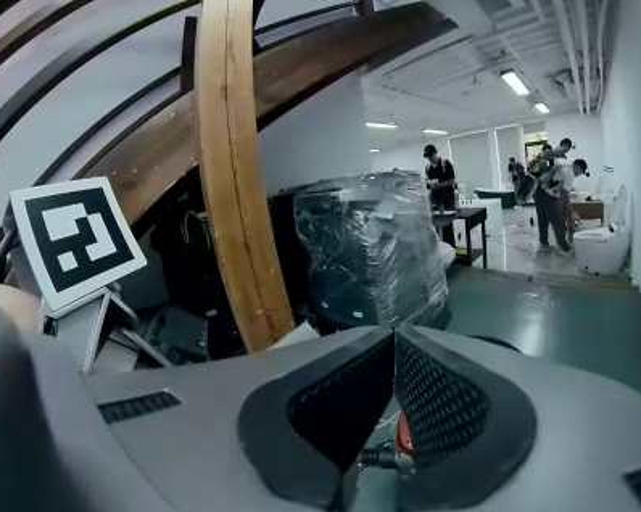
Quick one: depth of the spot at pixel (353, 137)? -> Approximately 2.47m
quick check: the spot at pixel (384, 232) or the spot at pixel (487, 58) closer to cam? -> The spot at pixel (384, 232)
Tell me the distance from the viewpoint to the spot at pixel (480, 28). -> Approximately 1.21m
